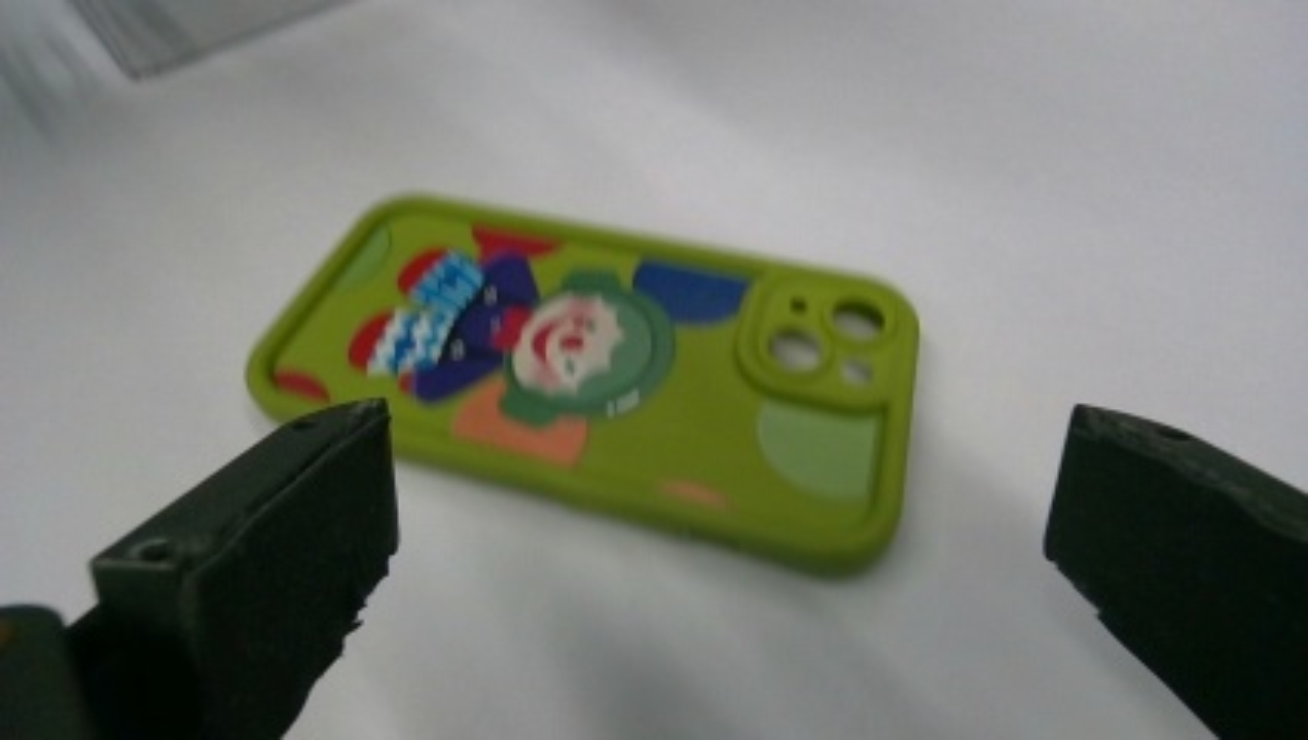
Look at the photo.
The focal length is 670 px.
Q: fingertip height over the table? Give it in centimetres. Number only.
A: 4.0
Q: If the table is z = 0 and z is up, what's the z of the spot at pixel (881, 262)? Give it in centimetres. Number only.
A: 0.0
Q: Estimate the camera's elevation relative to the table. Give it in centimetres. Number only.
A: 13.4
